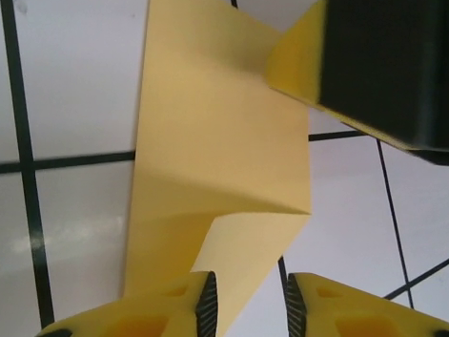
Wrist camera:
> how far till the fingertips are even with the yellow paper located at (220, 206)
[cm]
Around 6.8 centimetres to go.
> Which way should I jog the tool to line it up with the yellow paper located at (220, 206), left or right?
My answer: left.
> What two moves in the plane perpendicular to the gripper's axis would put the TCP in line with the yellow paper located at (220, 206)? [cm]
Move 1.3 centimetres to the left and 2.2 centimetres down.
